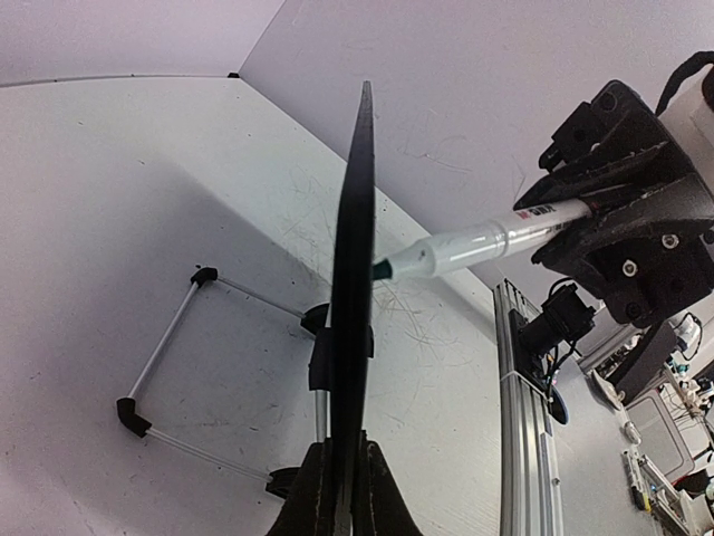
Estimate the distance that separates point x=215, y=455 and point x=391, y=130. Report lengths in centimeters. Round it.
About 66 centimeters
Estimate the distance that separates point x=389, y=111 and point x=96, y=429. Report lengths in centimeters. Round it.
About 70 centimeters
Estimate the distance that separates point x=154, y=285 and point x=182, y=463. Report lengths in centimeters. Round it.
About 14 centimeters
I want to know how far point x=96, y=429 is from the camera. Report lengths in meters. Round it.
About 0.17 meters
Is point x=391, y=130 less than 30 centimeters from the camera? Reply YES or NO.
NO
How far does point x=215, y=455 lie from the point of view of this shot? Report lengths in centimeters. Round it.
About 21 centimeters
